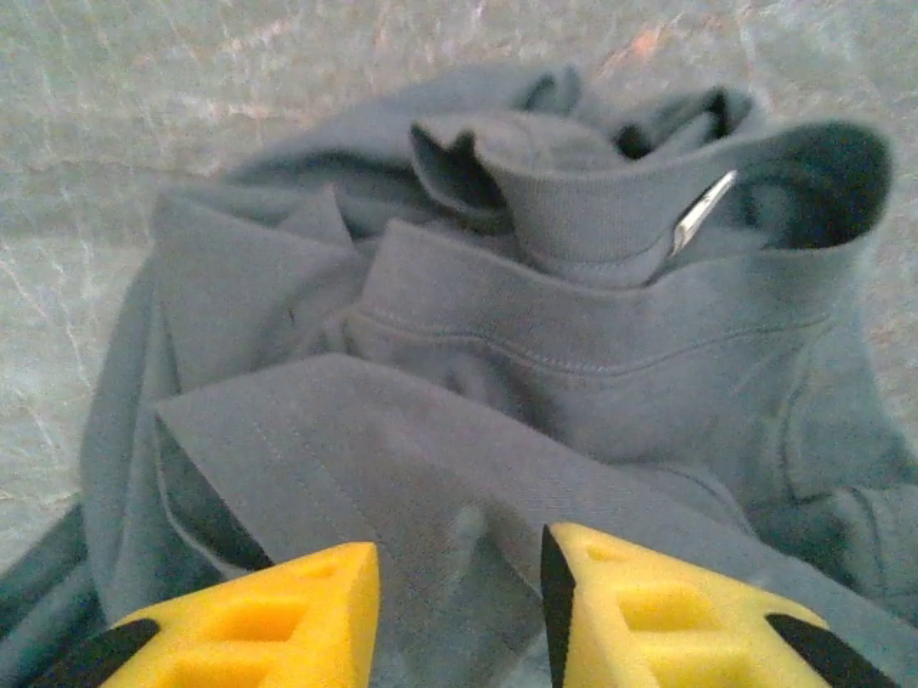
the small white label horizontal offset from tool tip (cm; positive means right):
+6.6
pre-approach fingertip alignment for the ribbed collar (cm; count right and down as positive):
+3.5, -4.0
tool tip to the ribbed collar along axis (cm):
7.0
